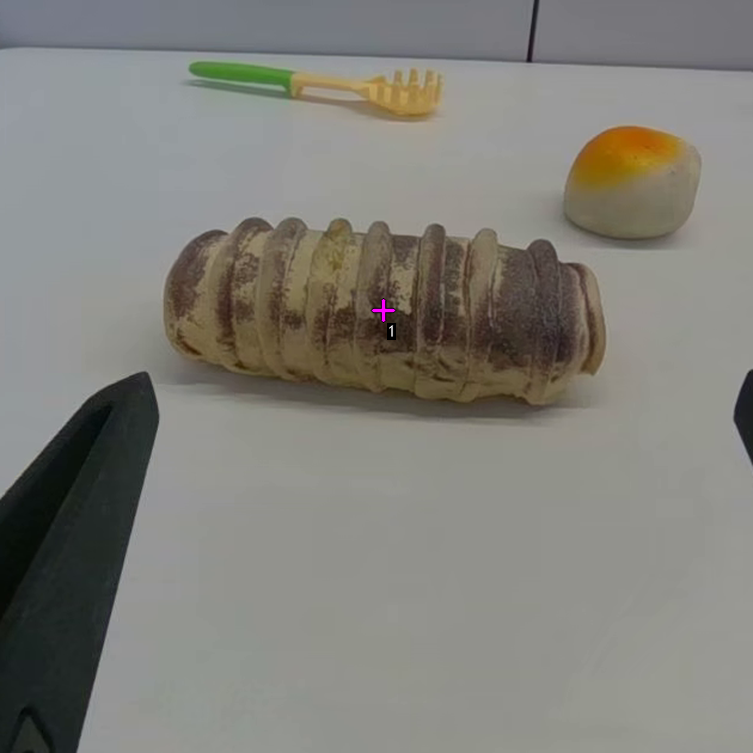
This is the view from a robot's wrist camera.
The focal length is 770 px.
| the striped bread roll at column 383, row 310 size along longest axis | 160 mm |
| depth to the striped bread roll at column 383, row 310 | 267 mm |
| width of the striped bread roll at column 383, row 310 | 59 mm |
